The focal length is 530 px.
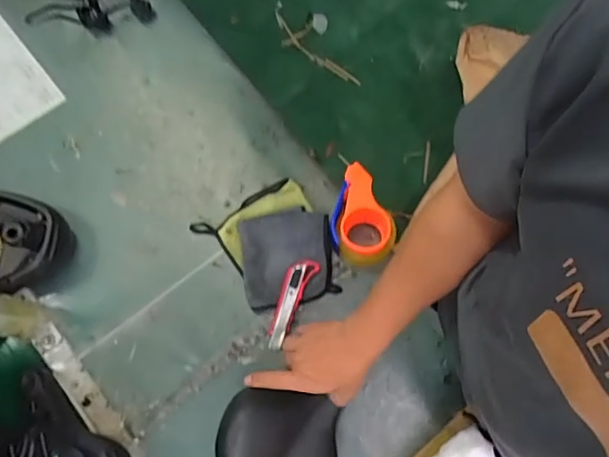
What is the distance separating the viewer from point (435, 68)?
5.886 feet

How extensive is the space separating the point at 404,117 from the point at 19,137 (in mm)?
1162

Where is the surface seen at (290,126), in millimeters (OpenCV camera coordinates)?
(-42, -327, 1691)

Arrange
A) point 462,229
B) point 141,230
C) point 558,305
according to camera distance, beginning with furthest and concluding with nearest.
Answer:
1. point 141,230
2. point 462,229
3. point 558,305

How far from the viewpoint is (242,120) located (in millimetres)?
961

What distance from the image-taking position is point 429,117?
1750mm

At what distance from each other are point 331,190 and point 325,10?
116.1 cm

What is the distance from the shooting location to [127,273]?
3.085ft

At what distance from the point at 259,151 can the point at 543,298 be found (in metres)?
0.704

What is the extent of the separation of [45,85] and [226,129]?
0.337 meters

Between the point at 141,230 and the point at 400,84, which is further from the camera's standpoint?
the point at 400,84

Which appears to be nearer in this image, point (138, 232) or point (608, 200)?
point (608, 200)

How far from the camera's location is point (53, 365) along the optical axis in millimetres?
860

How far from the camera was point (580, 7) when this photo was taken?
0.823 feet

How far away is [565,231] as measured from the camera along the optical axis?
0.280m

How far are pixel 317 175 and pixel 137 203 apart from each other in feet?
1.022

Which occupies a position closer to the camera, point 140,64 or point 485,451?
point 485,451

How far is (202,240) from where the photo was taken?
0.915 m

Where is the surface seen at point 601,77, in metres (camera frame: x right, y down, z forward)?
(0.140, -0.071, 0.234)

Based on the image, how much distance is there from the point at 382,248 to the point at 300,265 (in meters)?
0.134

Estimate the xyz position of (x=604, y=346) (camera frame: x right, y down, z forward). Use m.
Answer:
(0.158, 0.062, 0.263)

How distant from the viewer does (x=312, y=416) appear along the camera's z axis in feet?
2.366

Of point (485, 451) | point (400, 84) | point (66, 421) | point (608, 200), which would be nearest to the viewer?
point (608, 200)
